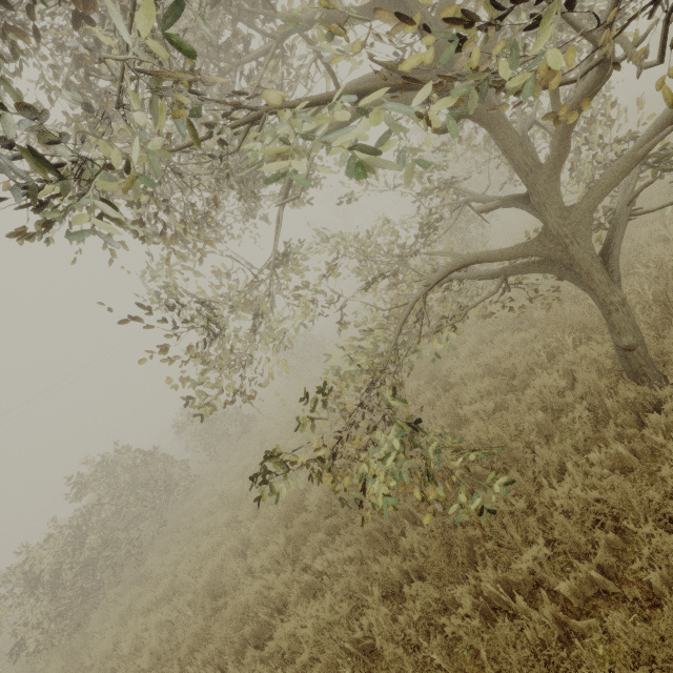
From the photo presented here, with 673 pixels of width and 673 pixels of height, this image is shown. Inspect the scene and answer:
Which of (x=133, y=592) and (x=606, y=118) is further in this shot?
(x=133, y=592)

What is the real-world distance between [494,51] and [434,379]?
7589 millimetres

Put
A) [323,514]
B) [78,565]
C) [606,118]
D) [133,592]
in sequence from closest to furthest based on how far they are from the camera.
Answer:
[606,118]
[323,514]
[133,592]
[78,565]

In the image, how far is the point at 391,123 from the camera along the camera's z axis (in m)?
1.52

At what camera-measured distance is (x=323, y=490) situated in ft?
21.7

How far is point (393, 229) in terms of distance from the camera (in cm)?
680

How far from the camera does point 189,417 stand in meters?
14.7

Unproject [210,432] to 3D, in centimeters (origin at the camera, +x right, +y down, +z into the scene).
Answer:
(-609, 466, 1630)

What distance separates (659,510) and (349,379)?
3110 millimetres

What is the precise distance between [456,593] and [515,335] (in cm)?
474

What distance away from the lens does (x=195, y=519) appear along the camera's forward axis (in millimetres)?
9953

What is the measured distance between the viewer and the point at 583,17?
432 centimetres

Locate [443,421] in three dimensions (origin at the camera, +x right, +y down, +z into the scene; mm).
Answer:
(1969, 1561, 6207)

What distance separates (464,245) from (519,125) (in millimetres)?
7928

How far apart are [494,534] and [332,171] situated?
5959 mm

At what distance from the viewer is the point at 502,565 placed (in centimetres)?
371

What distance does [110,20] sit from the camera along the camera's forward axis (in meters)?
3.15

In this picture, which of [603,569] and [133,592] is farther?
[133,592]

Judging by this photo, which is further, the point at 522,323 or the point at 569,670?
the point at 522,323

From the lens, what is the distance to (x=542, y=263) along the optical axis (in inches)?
157

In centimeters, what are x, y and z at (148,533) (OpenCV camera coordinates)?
(-624, 656, 1119)

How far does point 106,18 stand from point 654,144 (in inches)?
198

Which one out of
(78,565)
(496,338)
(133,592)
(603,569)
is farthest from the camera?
(78,565)
